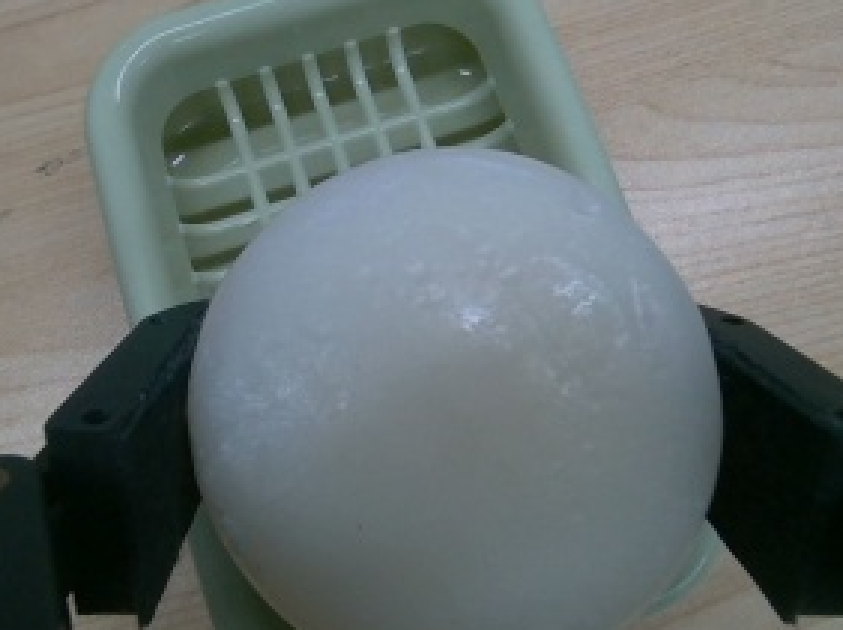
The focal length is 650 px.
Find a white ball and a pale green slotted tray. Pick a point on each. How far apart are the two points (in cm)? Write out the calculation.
White ball: pixel (458, 386), depth ≈ 6.8 cm
Pale green slotted tray: pixel (360, 61), depth ≈ 12.9 cm
Gap in the image plane ≈ 5.8 cm
Depth gap = 12.9 − 6.8 = 6.1 cm
Distance = √(gap in the image plane² + depth gap²) = √(5.8² + 6.1²) = 8.4 cm
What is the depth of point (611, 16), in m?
0.149
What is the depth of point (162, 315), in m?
0.098
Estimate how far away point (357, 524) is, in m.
0.068
